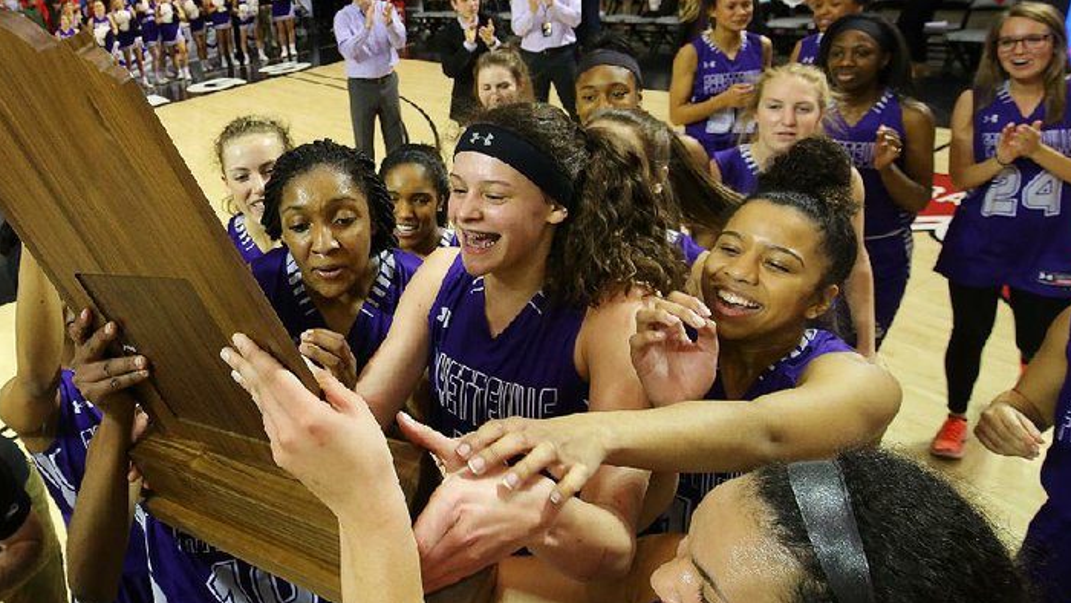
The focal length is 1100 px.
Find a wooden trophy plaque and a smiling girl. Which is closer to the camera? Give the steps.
Wooden trophy plaque: at (150, 288), depth ≈ 139.9 cm
Smiling girl: at (1019, 195), depth ≈ 365.3 cm
Depths: 139.9 < 365.3
Closer: wooden trophy plaque
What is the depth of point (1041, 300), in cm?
371.2
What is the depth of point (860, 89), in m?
3.904
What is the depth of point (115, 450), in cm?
184.9
